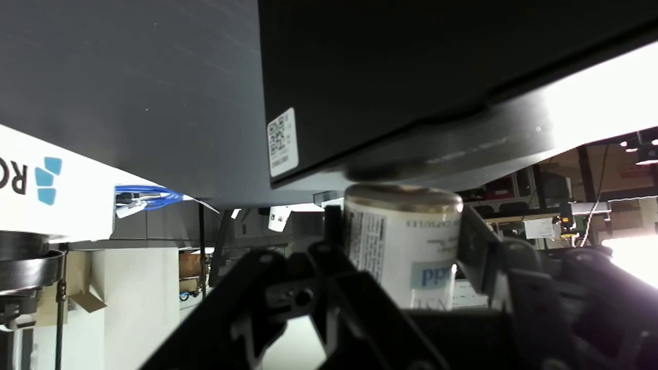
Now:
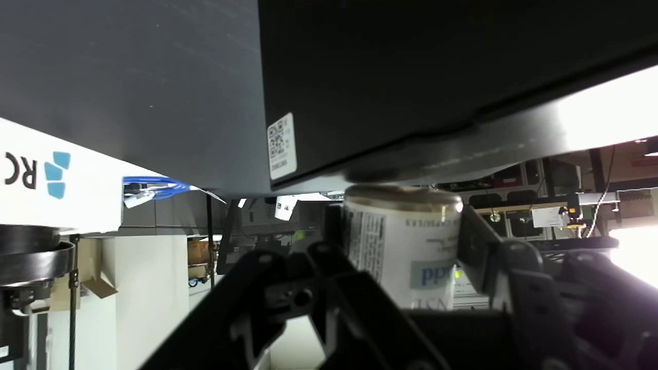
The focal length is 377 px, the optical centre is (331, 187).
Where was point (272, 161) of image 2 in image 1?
[272, 158]
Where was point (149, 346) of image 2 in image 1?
[138, 362]
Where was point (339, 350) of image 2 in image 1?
on the gripper
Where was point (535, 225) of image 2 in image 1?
[528, 236]
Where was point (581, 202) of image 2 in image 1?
[573, 212]
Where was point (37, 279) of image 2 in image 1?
[25, 288]
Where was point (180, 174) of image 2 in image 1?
[173, 182]
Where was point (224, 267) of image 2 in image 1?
[216, 279]
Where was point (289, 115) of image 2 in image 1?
[290, 110]
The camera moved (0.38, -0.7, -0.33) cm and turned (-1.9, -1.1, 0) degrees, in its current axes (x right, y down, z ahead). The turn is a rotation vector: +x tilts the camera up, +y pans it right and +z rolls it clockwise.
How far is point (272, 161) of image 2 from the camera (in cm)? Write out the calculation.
Match in image 1: (272, 158)
Lens distortion: small
Corrected for the turn = (272, 158) rotated by (1.9, 1.1, 0) degrees = (279, 145)
Shift in y = 145 - 161 = -16 px
Pixels from centre = 145 - 187 = -42 px
Depth = (focal length · move down - pixels from centre · move ahead) / shift = (377 · (-0.7) - (-42) · (-0.33)) / (-16) = (-263.9 - 13.86) / (-16) = -277.76 / (-16) = 17.4 cm
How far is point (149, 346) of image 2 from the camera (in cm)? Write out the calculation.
Match in image 1: (138, 362)
Lens distortion: small
Corrected for the turn = (138, 362) rotated by (1.9, 1.1, 0) degrees = (150, 345)
Shift in x = 150 - 149 = 1 px, too small to triangulate
Depth by eye ≈ 227.8 cm
